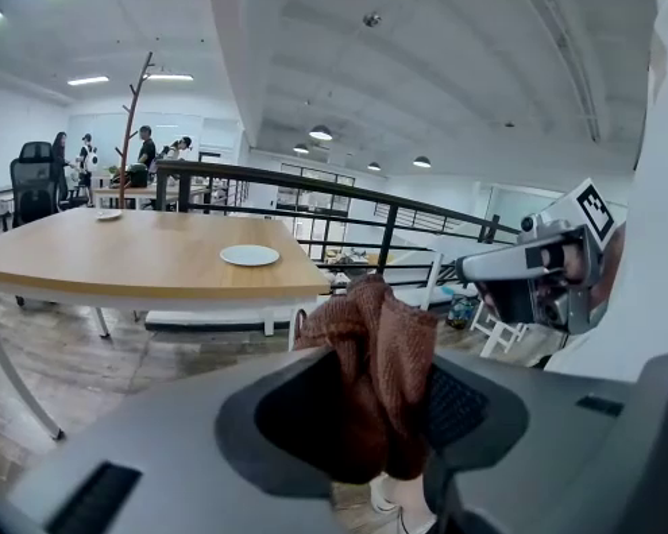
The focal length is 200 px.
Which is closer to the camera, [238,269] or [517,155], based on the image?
[238,269]

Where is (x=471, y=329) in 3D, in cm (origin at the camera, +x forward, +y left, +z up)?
(159.4, -124.1, -61.4)

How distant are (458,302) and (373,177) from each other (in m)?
6.693

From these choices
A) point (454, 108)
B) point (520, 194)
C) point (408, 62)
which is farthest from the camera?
point (520, 194)

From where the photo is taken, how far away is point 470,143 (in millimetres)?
4324

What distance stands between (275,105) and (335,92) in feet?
5.706

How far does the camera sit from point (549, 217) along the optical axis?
0.145m

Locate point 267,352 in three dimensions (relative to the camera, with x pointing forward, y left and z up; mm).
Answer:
(1220, 412, -526)

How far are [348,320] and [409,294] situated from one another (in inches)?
80.16

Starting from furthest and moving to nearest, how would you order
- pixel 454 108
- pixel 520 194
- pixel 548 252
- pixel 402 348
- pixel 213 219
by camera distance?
1. pixel 520 194
2. pixel 454 108
3. pixel 213 219
4. pixel 548 252
5. pixel 402 348

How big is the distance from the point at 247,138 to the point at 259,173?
205.14 inches

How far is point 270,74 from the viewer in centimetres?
323.3

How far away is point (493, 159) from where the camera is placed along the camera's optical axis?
3973 millimetres

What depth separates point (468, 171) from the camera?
4624 millimetres

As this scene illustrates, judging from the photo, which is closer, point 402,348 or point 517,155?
point 402,348

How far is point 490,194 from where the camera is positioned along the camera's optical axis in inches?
189.84

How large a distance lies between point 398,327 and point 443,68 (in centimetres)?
450.0

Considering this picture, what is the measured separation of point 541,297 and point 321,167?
7417 millimetres

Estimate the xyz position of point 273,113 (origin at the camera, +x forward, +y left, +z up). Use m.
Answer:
(4.850, 1.880, 4.265)

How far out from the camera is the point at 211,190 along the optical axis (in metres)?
2.038

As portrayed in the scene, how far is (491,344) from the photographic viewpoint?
3.702 feet

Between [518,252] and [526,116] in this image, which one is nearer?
[518,252]

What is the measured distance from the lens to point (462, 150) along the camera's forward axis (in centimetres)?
457.3
